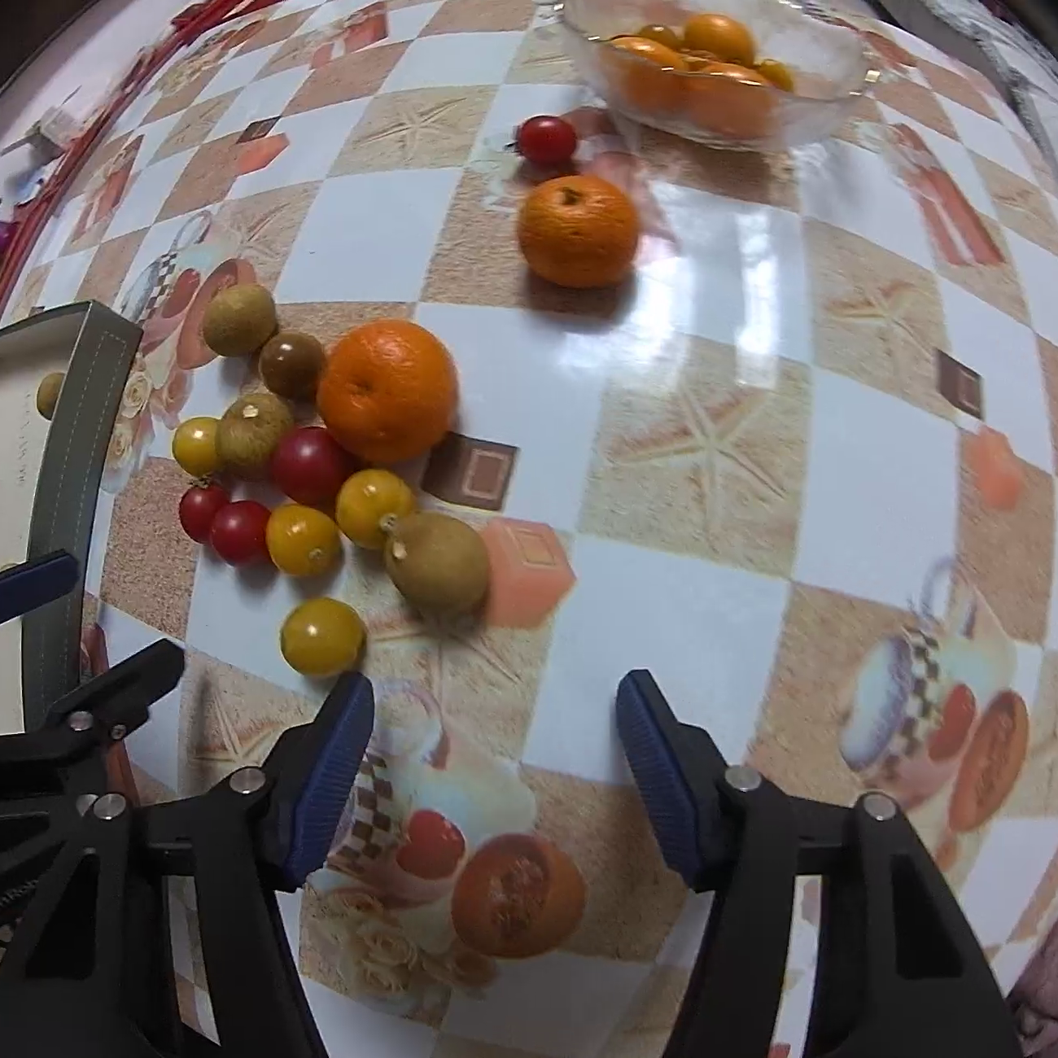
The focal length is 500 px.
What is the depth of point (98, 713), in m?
0.099
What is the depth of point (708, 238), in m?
0.130
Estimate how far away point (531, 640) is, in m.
0.134
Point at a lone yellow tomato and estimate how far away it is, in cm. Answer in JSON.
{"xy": [322, 638], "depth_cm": 12.9}
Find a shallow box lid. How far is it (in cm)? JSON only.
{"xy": [74, 481], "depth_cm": 15.9}
